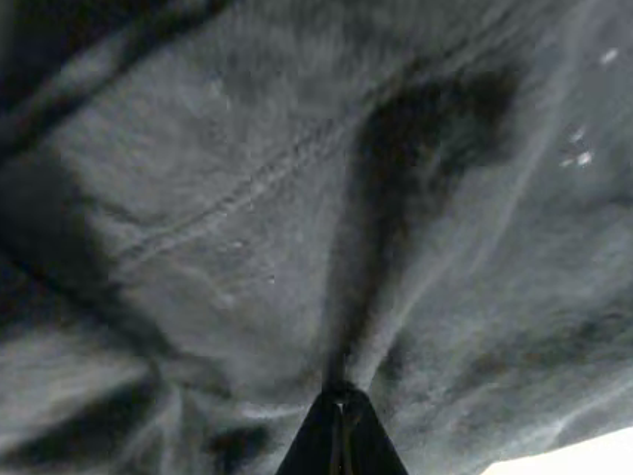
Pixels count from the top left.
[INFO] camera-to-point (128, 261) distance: 7.9 cm
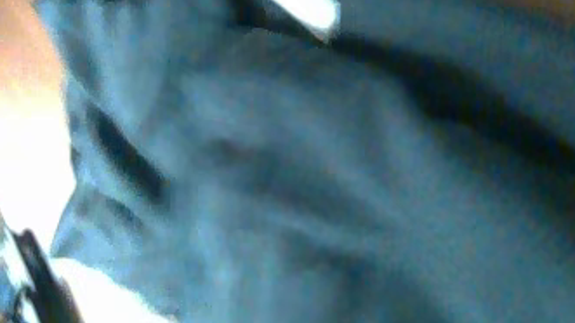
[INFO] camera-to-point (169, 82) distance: 23.4 cm
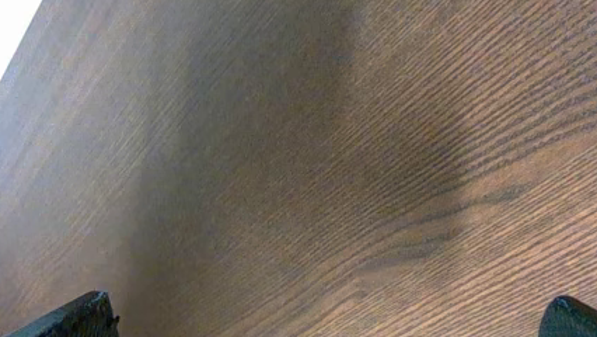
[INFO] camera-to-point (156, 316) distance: 35.4 cm
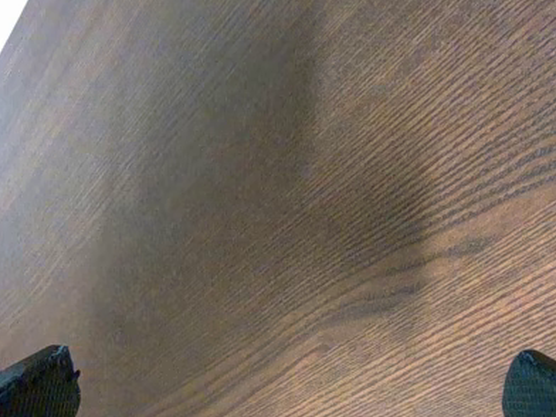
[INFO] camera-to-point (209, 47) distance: 29.9 cm
